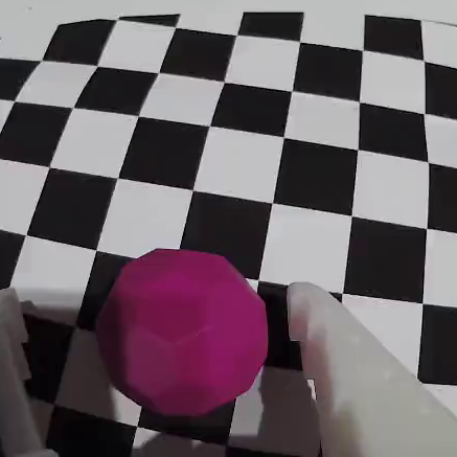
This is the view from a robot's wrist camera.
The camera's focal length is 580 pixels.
Is the pink ball wider than what fits between fingers that open to 3 in? True or false? Answer: False.
in this photo, which way does the pink ball have to slide to end up at the checkered cloth at pixel (348, 154): right or left? Answer: Right.
In the image, to move the pink ball to the checkered cloth at pixel (348, 154), is the direction down or up? Answer: Up.
If the gripper picked up the pink ball, would it bring it closer to the camera or farther from the camera to place it at the checkered cloth at pixel (348, 154)? Answer: Farther.
